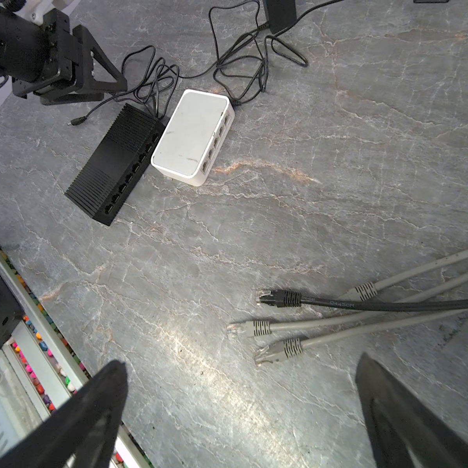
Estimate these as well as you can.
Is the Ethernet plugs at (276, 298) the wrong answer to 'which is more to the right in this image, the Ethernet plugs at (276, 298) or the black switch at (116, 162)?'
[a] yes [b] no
[b] no

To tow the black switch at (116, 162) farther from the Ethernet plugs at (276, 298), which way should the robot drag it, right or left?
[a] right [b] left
[b] left

